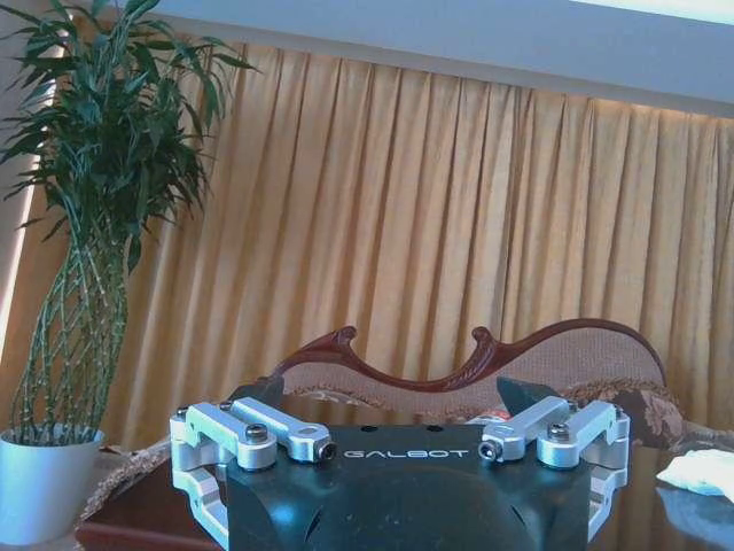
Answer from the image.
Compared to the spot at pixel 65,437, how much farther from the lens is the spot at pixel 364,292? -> 0.75 meters
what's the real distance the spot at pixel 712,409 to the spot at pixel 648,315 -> 0.59 meters
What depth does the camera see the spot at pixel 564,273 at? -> 2.48 meters
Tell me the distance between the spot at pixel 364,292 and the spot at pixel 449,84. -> 1.26 meters
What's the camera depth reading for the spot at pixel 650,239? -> 2.53 meters
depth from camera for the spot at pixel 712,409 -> 2.41 meters
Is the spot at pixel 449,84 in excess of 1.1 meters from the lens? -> yes
